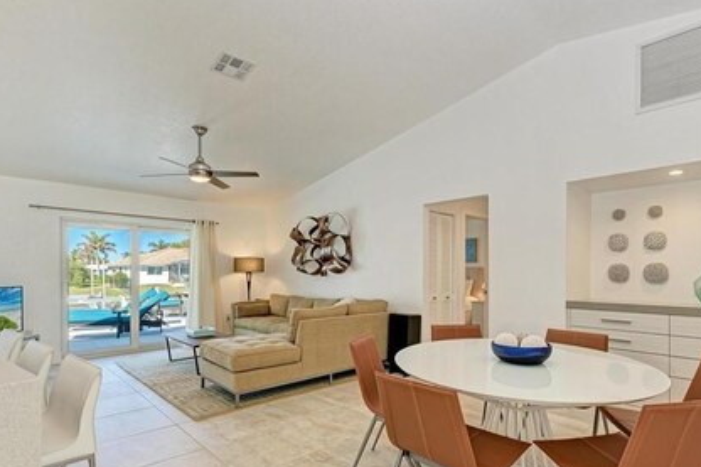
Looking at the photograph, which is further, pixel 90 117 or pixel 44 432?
pixel 90 117

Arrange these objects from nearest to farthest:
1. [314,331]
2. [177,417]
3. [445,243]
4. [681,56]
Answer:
[681,56] < [177,417] < [314,331] < [445,243]

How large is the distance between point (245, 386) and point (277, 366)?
0.36 metres

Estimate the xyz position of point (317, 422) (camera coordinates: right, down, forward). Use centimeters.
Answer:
(-25, 155, 323)

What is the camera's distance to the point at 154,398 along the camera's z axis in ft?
13.1

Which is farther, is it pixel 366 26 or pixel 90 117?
pixel 90 117

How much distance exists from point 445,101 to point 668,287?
281 cm

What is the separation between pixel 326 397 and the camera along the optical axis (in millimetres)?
3890

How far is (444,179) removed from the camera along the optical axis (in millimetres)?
4632

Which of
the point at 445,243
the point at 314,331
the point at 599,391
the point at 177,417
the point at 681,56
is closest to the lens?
the point at 599,391

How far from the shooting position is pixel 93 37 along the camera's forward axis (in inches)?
125

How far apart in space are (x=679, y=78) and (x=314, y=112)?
320cm

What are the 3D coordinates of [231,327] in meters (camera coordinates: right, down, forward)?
(-1.93, 1.61, 6.89)

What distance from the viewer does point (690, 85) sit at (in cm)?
285

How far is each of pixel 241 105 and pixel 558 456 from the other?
3.88 metres

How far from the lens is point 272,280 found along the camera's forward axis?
7.67 m

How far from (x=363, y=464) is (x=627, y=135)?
315cm

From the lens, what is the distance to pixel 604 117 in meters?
3.28

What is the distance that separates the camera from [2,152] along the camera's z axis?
4.92m

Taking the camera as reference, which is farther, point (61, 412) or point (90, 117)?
point (90, 117)

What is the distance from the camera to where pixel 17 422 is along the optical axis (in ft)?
3.43

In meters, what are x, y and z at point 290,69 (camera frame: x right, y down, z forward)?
(-0.49, -1.38, 3.73)

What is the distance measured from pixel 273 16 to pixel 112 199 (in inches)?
176
